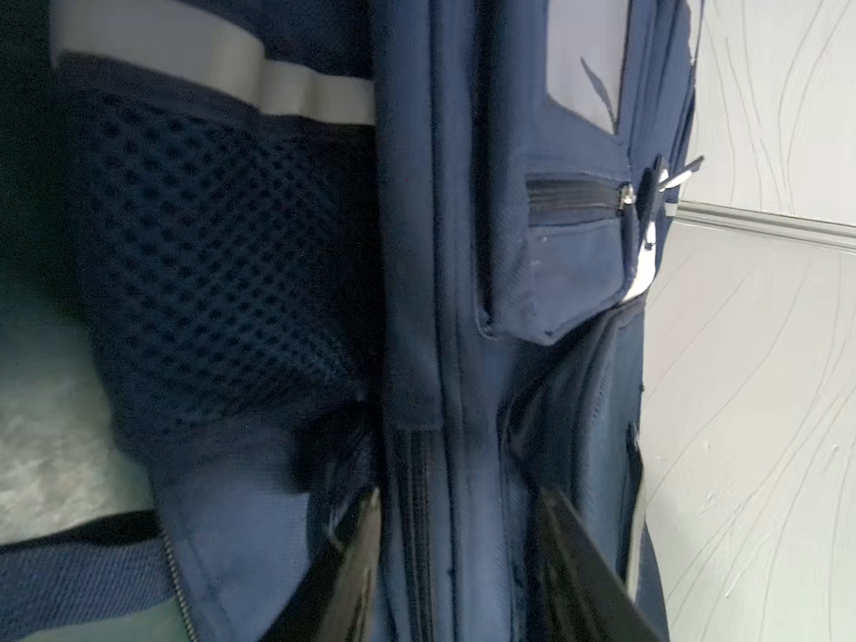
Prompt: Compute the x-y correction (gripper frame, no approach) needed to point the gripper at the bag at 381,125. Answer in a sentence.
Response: The sideways and vertical offset from the gripper's axis to the bag at 381,125 is 13 mm to the left and 78 mm up.

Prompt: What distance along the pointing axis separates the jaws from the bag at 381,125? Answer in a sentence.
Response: The fingertips would draw level with the bag at 381,125 after a forward move of 16 mm.

